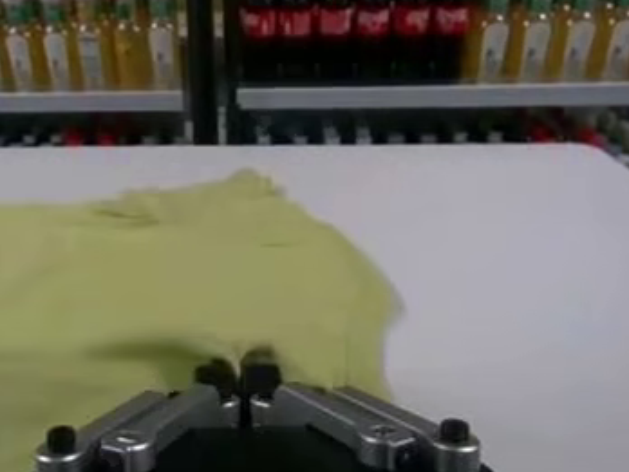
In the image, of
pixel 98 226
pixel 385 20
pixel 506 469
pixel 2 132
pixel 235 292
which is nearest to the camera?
pixel 506 469

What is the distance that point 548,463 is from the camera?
12.91 inches

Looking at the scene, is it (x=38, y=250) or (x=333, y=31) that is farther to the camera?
(x=333, y=31)

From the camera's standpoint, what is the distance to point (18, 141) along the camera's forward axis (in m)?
1.34

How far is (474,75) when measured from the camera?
1203 mm

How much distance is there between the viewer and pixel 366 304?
0.44 metres

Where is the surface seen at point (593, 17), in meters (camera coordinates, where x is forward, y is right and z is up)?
(1.164, 0.495, 0.393)

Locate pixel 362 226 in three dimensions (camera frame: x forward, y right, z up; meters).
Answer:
(0.549, 0.041, 0.008)

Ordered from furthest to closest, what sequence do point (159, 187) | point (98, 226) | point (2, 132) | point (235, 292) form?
1. point (2, 132)
2. point (159, 187)
3. point (98, 226)
4. point (235, 292)

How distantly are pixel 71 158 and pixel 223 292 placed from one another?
0.33 metres

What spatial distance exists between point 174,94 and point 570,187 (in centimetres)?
78.0

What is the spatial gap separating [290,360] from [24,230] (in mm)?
296

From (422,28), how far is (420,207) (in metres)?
0.68

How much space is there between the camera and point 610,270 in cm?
50.0

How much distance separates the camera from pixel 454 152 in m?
0.71

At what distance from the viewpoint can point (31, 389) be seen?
1.098 ft

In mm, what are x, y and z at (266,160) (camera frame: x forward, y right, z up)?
(673, -55, 85)

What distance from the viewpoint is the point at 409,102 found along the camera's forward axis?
3.907 ft

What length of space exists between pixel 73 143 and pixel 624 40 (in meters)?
1.09

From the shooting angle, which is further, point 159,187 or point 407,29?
point 407,29

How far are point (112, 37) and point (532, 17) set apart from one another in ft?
2.58

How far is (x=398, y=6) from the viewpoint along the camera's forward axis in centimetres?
114.3

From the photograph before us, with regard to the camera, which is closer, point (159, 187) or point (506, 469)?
point (506, 469)
